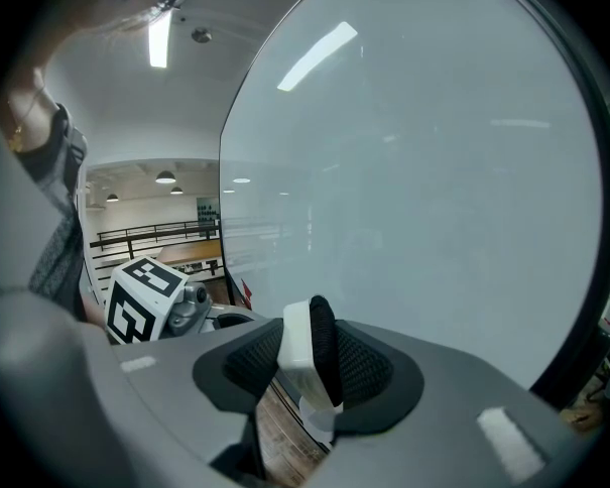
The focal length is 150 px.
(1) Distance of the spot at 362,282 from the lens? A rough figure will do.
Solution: About 14 centimetres
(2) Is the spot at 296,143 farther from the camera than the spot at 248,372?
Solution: Yes
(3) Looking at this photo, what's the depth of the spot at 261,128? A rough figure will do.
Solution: About 28 centimetres
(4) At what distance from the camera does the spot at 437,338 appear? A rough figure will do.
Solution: About 8 centimetres
